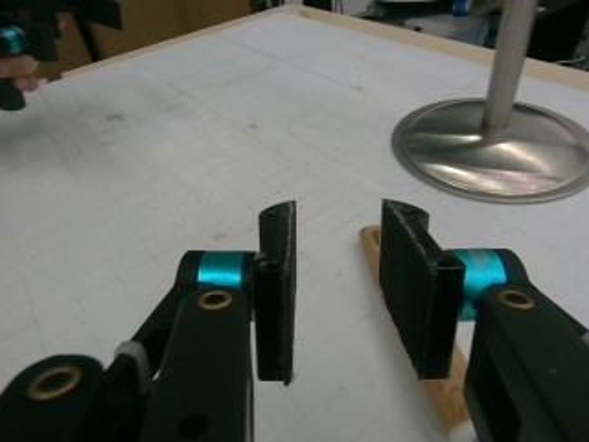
Checking: how far is the handle at (369, 247) from my camera right now?
Options: 30.0 inches | 16.3 inches | 8.9 inches | 4.8 inches
8.9 inches
Find the real distance, not the image one, between the handle at (369, 247) and the surface at (345, 376).
Options: 9.1 inches | 2.9 inches | 6.2 inches | 4.3 inches
2.9 inches
does the surface at (311, 65) exceed 30 inches in distance from the camera
Options: No | Yes
No
Using depth, how far is the surface at (536, 118) from the surface at (146, 83)?
Options: 16.2 inches | 27.4 inches | 78.4 inches | 46.4 inches
16.2 inches
If you measured from the camera, would the surface at (536, 118) or the surface at (536, 172) be closer?
Options: the surface at (536, 172) | the surface at (536, 118)
the surface at (536, 172)
Which is nearer to the camera, would you say: the surface at (137, 129) or the surface at (157, 234)?
Options: the surface at (137, 129) | the surface at (157, 234)
the surface at (157, 234)
From this vantage point, how far off is the surface at (146, 83)?
Options: 10.4 inches | 18.9 inches
18.9 inches
